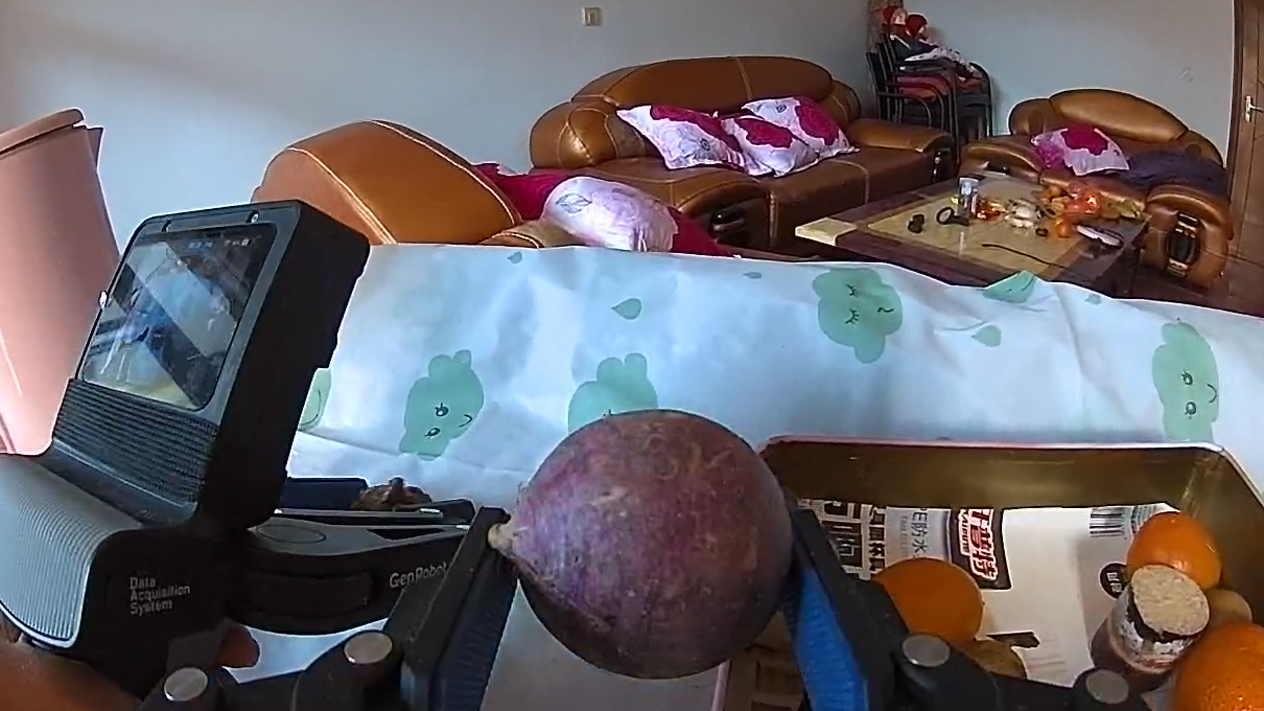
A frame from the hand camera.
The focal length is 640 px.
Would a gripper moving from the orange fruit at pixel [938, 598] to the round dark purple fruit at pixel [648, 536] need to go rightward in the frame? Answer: no
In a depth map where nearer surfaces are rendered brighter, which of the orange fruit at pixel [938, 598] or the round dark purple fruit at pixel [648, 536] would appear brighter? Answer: the round dark purple fruit
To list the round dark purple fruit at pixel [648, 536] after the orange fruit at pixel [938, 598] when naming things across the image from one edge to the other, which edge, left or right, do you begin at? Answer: right
